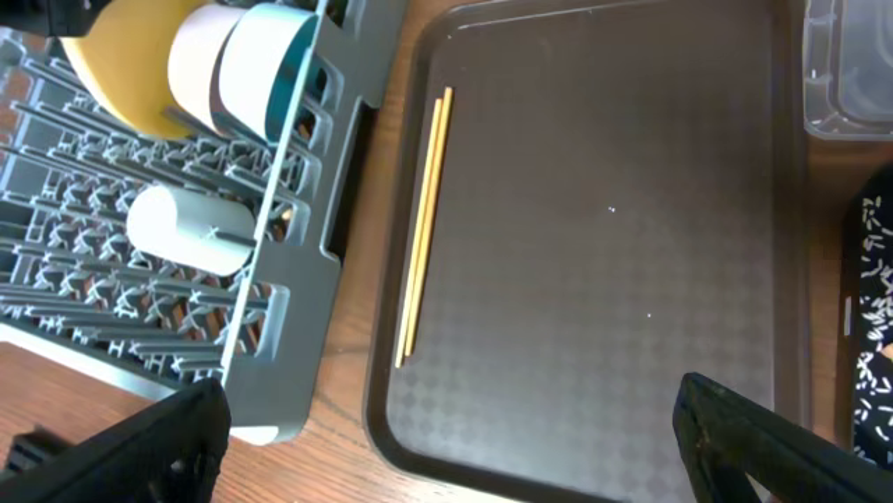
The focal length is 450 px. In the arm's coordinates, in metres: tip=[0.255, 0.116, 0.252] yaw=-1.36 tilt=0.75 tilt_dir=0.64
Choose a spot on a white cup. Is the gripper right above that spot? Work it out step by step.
White cup: at (177, 218)
Spot straight below the gripper: (573, 377)
Gap right in the image ~ -0.293 m
Gap up in the image ~ 0.122 m
Image right, in the arm's axes = (cos(yaw), sin(yaw)) = (cos(-1.36), sin(-1.36)) = (0.209, -0.978)
Image up, in the arm's axes = (-sin(yaw), cos(yaw)) = (0.978, 0.209)
Move = gap right * image right + gap up * image up = -0.293 * (0.209, -0.978) + 0.122 * (0.978, 0.209) = (0.058, 0.312) m
Target = tip + move = (0.255, 0.116) + (0.058, 0.312) = (0.313, 0.428) m
Length of the move = sqrt(0.058**2 + 0.312**2) = 0.317 m
Lined up (within 0.02 m)? 0.317 >= 0.02, so no
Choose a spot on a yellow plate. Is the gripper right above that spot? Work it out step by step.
Yellow plate: at (119, 56)
Spot straight below the gripper: (573, 377)
Gap right in the image ~ -0.323 m
Gap up in the image ~ 0.248 m
Image right, in the arm's axes = (cos(yaw), sin(yaw)) = (cos(-1.36), sin(-1.36)) = (0.209, -0.978)
Image up, in the arm's axes = (-sin(yaw), cos(yaw)) = (0.978, 0.209)
Move = gap right * image right + gap up * image up = -0.323 * (0.209, -0.978) + 0.248 * (0.978, 0.209) = (0.175, 0.368) m
Target = tip + move = (0.255, 0.116) + (0.175, 0.368) = (0.430, 0.484) m
Length of the move = sqrt(0.175**2 + 0.368**2) = 0.407 m
Lined up (within 0.02 m)? 0.407 >= 0.02, so no
